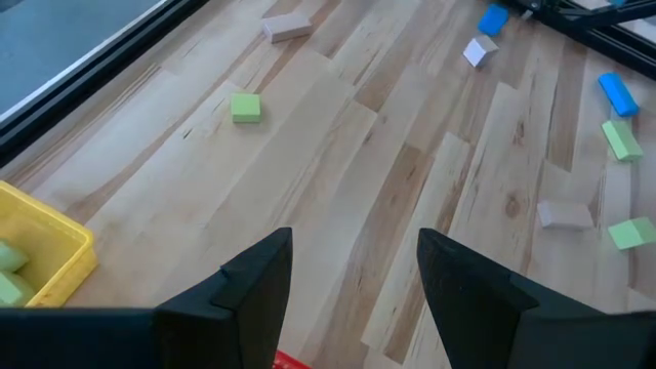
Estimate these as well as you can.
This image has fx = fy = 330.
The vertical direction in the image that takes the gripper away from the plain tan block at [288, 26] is down.
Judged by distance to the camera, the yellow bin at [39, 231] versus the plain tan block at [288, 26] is closer.
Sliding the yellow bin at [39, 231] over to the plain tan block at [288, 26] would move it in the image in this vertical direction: up.
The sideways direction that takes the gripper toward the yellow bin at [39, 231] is left.
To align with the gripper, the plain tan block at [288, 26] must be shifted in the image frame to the right.
